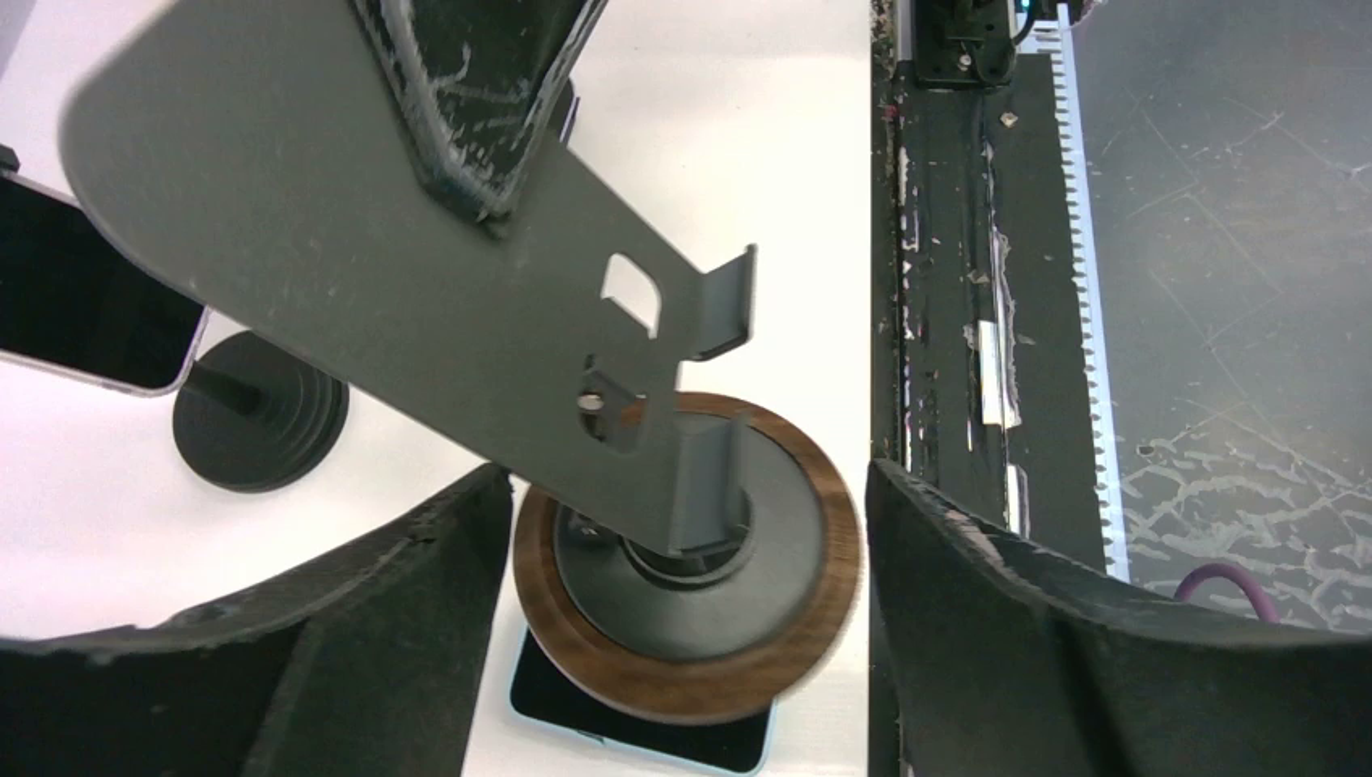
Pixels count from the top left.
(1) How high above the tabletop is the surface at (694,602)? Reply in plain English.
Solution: It's 0.248 m up.
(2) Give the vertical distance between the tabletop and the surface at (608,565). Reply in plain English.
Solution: Its height is 0.248 m.
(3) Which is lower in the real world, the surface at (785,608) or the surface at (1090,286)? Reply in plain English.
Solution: It's the surface at (1090,286).
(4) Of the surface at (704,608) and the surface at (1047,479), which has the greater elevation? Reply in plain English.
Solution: It's the surface at (704,608).
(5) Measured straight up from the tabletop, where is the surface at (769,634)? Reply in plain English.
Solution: It's 0.247 m up.
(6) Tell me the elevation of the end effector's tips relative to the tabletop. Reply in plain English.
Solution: The tips are 0.282 m up.
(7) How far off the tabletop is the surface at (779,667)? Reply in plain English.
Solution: Its height is 0.248 m.
